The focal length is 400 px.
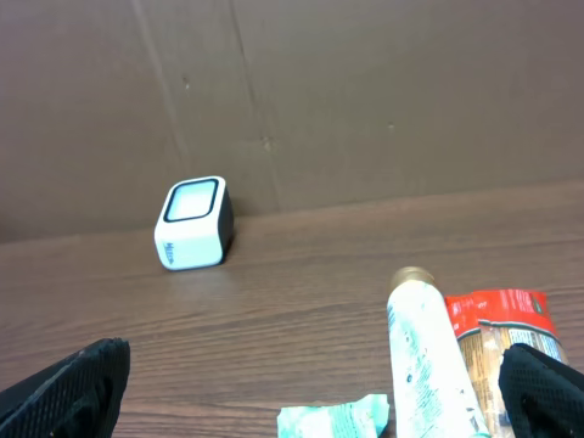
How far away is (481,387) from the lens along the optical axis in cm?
24.8

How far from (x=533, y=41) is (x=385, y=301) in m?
0.390

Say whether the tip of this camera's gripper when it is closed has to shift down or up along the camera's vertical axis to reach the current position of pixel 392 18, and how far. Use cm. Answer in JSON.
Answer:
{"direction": "up", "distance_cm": 29.8}

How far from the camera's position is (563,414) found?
0.069 meters

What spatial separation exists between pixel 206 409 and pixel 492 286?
0.287 m

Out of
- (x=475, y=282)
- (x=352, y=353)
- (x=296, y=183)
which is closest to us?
(x=352, y=353)

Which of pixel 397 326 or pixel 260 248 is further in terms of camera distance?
pixel 260 248

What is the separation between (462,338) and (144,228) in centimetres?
59.7

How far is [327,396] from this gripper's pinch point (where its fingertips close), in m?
0.238

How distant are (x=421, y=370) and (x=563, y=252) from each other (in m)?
0.252

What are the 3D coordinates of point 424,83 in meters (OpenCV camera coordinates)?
(0.184, -0.188, 0.534)

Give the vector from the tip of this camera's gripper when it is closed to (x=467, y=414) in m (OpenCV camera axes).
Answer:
(0.093, 0.074, 0.118)

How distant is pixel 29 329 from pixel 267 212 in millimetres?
360

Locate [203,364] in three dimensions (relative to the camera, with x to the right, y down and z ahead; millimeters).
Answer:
(-81, 136, 372)

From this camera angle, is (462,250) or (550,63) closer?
(462,250)

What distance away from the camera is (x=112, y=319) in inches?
18.77

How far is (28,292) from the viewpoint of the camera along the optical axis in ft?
1.940

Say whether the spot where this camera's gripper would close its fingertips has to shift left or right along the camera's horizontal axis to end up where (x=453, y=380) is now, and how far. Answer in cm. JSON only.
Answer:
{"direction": "right", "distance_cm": 9.4}

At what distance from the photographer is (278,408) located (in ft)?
1.014

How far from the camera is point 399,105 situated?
1.817ft

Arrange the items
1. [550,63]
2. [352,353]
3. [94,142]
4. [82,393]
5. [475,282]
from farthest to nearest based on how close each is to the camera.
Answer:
[94,142], [550,63], [475,282], [352,353], [82,393]

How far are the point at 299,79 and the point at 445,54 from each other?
20.2cm

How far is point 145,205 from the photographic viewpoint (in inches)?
28.28

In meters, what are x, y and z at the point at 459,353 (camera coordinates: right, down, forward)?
(0.116, 0.093, 0.265)

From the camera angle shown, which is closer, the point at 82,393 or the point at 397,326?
the point at 82,393

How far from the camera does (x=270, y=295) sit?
1.474 ft

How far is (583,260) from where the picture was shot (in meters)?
0.381
